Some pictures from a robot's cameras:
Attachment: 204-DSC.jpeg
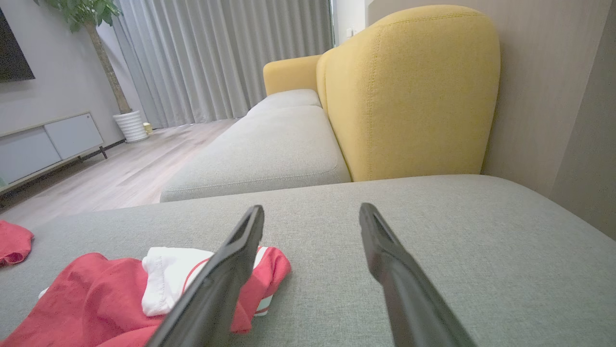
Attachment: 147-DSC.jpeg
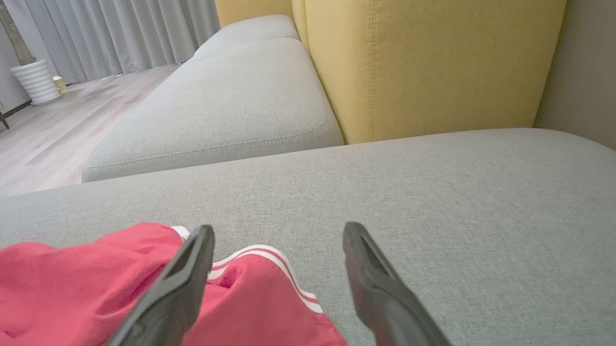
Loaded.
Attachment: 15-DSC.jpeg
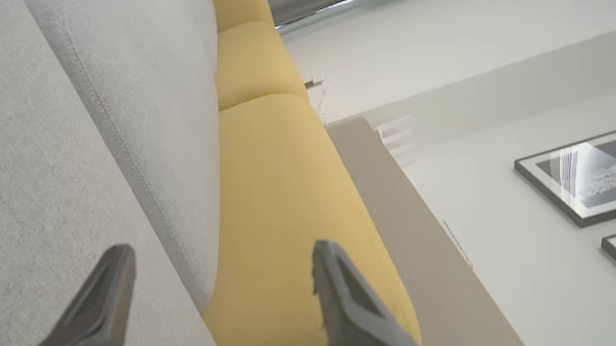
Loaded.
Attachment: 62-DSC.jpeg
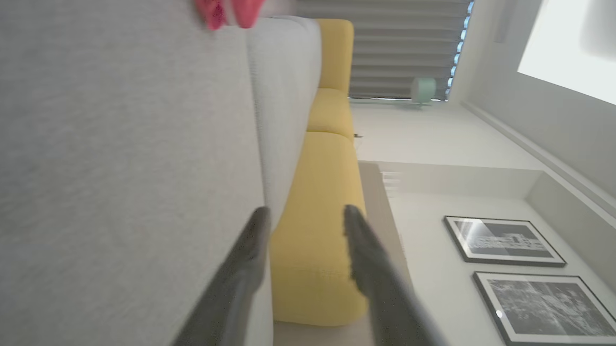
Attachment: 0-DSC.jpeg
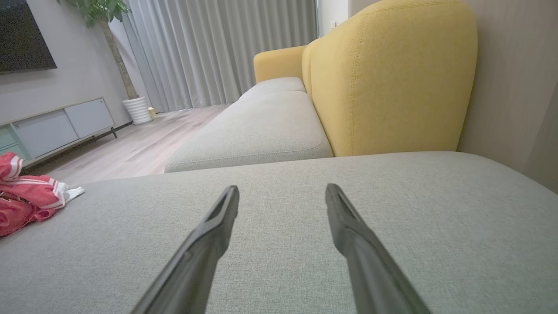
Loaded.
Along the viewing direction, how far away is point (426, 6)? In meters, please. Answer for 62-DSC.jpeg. approximately 3.28 m
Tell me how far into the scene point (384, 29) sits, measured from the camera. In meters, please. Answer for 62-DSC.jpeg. approximately 3.42 m
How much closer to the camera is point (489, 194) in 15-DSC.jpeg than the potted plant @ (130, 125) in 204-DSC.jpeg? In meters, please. 1.17 m
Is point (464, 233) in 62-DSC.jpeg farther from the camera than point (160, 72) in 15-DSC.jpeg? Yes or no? yes
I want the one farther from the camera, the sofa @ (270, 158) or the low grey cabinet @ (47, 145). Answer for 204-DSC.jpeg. the low grey cabinet
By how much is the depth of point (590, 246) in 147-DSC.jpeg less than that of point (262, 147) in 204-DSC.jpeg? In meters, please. 0.53 m
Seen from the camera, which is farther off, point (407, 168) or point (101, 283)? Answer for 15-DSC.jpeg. point (407, 168)
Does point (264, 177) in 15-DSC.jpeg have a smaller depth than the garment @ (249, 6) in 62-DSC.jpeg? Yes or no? no
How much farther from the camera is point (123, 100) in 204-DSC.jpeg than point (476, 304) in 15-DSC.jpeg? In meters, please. 1.89 m
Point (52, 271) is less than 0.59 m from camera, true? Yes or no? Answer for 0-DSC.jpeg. yes
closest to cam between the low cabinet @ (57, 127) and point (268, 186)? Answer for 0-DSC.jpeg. point (268, 186)
